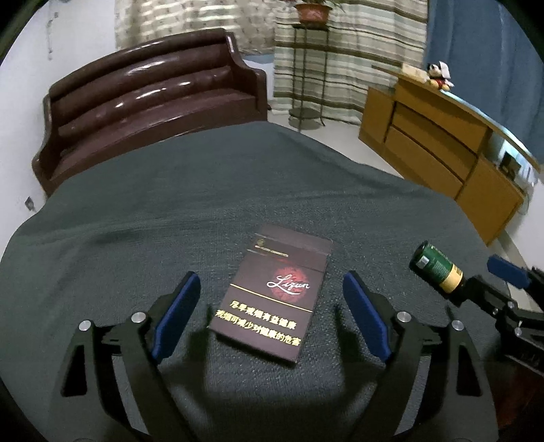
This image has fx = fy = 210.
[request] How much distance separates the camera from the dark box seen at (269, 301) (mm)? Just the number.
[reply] 120
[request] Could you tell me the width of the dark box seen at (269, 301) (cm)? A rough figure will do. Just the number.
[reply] 5
